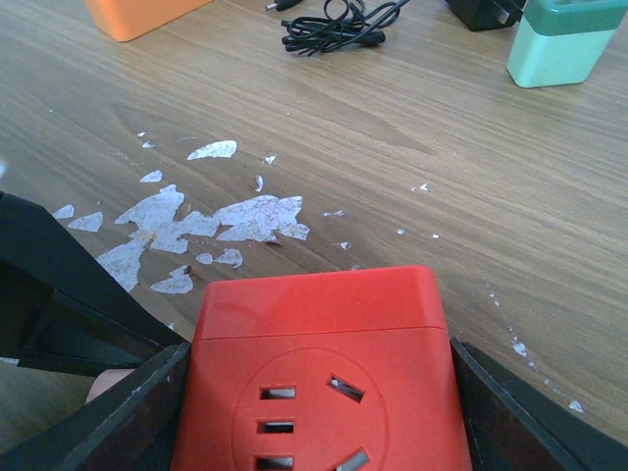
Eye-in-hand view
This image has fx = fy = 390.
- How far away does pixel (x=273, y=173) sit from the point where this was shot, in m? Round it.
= 0.20
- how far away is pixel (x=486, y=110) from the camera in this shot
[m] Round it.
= 0.21
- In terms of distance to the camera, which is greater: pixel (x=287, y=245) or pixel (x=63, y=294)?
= pixel (x=287, y=245)
